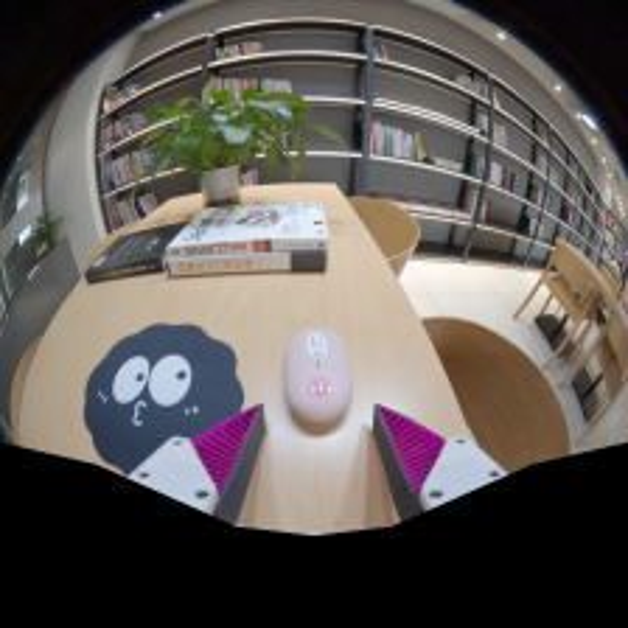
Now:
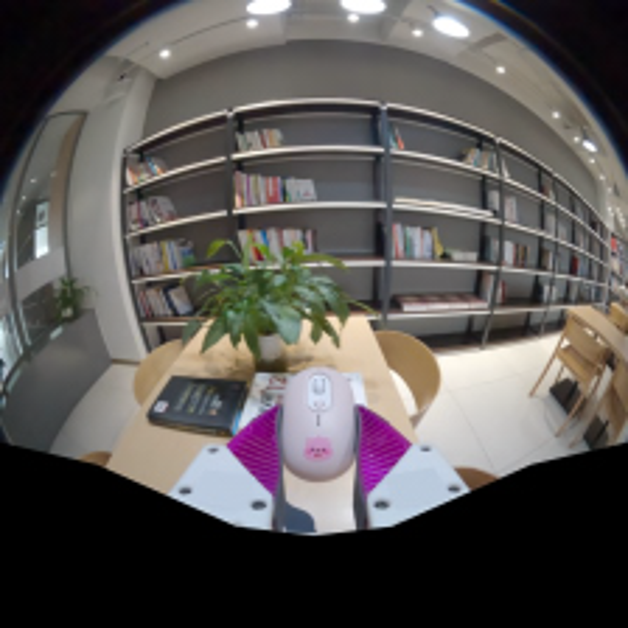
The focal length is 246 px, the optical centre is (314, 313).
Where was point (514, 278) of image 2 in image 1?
[500, 200]
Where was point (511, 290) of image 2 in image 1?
[496, 212]
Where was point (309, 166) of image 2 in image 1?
[288, 70]
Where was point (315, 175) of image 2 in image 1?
[293, 77]
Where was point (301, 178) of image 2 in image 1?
[278, 79]
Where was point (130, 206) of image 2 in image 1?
[105, 129]
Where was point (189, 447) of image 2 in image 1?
[116, 291]
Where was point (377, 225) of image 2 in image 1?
[356, 124]
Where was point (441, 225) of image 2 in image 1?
[425, 133]
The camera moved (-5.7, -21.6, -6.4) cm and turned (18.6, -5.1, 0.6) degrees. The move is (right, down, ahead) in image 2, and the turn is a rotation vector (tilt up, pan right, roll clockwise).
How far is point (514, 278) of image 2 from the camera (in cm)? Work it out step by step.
Same point in image 1: (500, 200)
Lens distortion: too large to triangulate
Estimated depth ≈ 205.0 cm
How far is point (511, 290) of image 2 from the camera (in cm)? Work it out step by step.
Same point in image 1: (496, 212)
Lens distortion: too large to triangulate
Estimated depth ≈ 210.2 cm
